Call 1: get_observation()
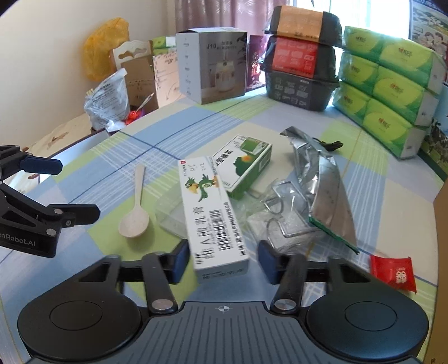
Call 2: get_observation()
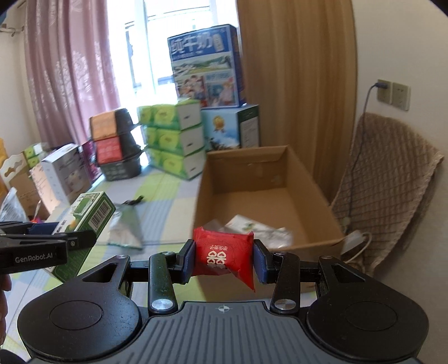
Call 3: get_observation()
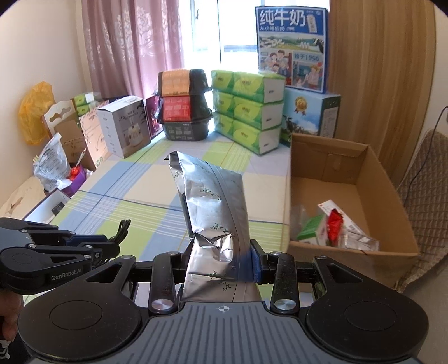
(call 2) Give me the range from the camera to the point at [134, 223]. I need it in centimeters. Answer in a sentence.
The point at [134, 223] lies at roughly 49.9 centimetres from the camera.
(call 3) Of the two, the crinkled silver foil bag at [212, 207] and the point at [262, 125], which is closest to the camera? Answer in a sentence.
Looking at the crinkled silver foil bag at [212, 207] and the point at [262, 125], what sits nearer the lens is the crinkled silver foil bag at [212, 207].
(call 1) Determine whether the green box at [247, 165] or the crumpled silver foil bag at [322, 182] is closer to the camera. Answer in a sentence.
Comparing how far the green box at [247, 165] and the crumpled silver foil bag at [322, 182] are from the camera, the nearer is the crumpled silver foil bag.
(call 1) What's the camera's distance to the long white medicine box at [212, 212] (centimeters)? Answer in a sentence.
The range from the camera to the long white medicine box at [212, 212] is 16.4 centimetres.
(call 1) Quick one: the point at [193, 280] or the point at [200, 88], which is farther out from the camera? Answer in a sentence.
Of the point at [200, 88] and the point at [193, 280], the camera is farther from the point at [200, 88].
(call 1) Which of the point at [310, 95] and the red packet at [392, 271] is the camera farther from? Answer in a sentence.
Comparing the point at [310, 95] with the red packet at [392, 271], the object at greater depth is the point at [310, 95].
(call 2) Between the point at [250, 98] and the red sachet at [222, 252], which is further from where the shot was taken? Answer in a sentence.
Depth comparison of the red sachet at [222, 252] and the point at [250, 98]: the farther is the point at [250, 98].
